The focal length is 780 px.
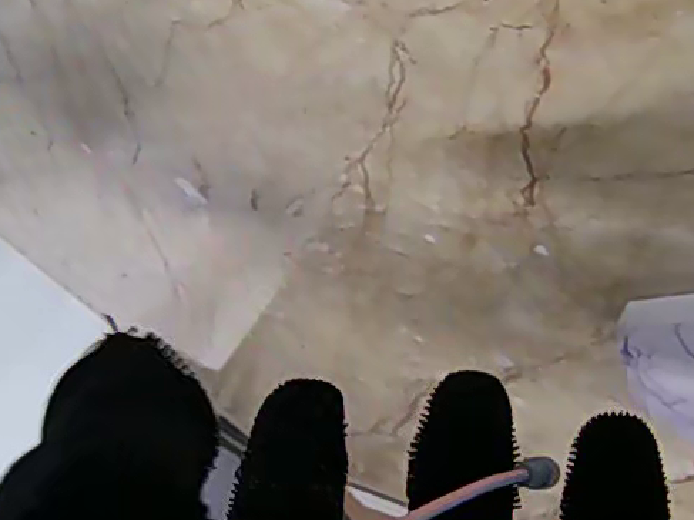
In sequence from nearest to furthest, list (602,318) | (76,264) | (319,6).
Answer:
(319,6) < (602,318) < (76,264)

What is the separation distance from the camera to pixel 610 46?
0.576 feet

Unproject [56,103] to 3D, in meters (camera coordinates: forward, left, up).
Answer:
(0.409, 0.141, 0.075)

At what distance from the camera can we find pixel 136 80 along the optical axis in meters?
0.334

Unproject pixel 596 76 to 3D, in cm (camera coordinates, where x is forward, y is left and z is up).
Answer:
(18.4, -5.9, 4.3)

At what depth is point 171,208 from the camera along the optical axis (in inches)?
17.02

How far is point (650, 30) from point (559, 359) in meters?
0.168

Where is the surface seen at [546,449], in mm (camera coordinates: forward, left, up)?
(395, -106, -100)

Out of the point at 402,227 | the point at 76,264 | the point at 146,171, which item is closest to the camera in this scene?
the point at 402,227

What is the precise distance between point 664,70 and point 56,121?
33.9cm

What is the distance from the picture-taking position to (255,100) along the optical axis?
28.9 cm

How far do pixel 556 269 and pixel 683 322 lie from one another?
50 millimetres

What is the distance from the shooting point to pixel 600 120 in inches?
7.63

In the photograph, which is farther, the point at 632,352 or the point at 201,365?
the point at 201,365

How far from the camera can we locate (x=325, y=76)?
25.2 centimetres

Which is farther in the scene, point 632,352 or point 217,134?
point 217,134

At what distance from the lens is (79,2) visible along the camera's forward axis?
311mm

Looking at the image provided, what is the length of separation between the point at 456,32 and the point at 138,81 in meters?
0.170

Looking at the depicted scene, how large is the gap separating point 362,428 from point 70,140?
11.24 inches

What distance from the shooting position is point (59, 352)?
1613mm

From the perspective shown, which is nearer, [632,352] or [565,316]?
[632,352]

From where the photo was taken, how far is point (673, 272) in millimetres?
221

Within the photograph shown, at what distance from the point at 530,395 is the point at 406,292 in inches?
2.99
